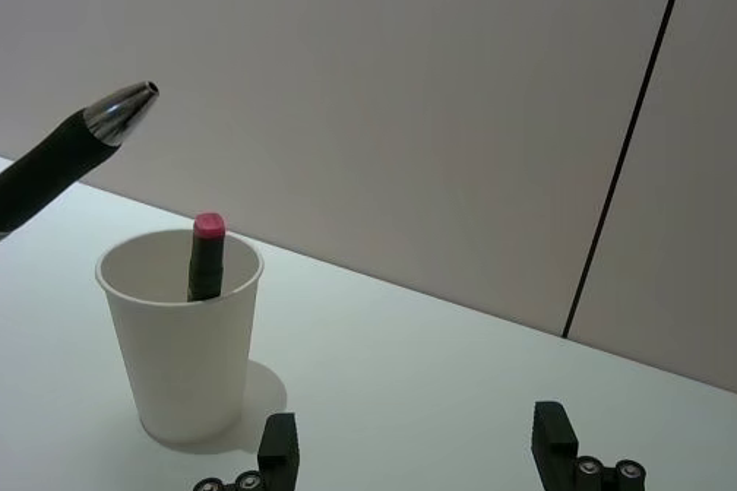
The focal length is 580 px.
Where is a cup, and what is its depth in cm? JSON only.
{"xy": [186, 349], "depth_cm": 30.6}
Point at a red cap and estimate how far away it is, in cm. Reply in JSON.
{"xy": [208, 225], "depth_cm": 26.9}
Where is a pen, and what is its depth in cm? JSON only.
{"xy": [91, 135], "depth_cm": 12.3}
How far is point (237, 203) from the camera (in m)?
0.58
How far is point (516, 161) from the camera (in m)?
0.45
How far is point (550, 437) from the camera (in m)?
0.15
